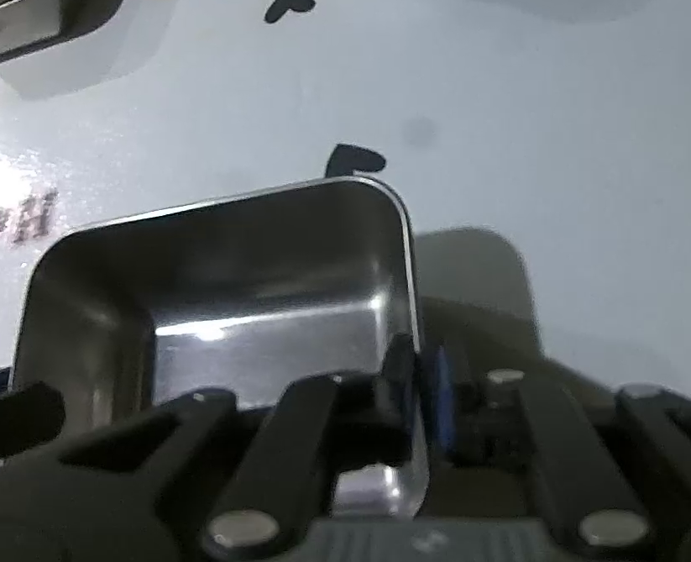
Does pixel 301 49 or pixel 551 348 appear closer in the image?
pixel 551 348

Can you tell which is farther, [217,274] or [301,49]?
[301,49]

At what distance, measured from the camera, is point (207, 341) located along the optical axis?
0.212 meters

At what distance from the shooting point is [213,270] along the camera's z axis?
7.96 inches

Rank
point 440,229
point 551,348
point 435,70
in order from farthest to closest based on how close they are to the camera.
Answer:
1. point 435,70
2. point 440,229
3. point 551,348

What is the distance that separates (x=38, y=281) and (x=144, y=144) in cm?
11.1

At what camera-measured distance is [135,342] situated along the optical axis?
8.63 inches

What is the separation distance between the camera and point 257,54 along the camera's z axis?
28.8 cm

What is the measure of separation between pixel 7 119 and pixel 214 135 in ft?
0.526

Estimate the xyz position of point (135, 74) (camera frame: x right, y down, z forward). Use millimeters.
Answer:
(-115, -106, 309)

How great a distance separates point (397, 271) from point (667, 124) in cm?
12.2

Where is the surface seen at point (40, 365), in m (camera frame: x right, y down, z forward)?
(-0.101, 0.030, 0.189)

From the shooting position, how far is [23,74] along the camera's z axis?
0.347m

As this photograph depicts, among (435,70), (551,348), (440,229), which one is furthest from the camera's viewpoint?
(435,70)

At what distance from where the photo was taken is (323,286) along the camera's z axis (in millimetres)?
201

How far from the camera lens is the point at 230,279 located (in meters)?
0.204

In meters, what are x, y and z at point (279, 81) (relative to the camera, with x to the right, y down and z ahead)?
(-0.032, -0.090, 0.275)

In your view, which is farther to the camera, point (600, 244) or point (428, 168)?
point (428, 168)

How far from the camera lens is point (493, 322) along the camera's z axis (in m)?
0.199

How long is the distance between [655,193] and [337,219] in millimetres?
113

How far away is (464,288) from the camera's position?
0.207m

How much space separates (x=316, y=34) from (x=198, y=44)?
0.068 meters

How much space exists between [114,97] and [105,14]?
8.7cm
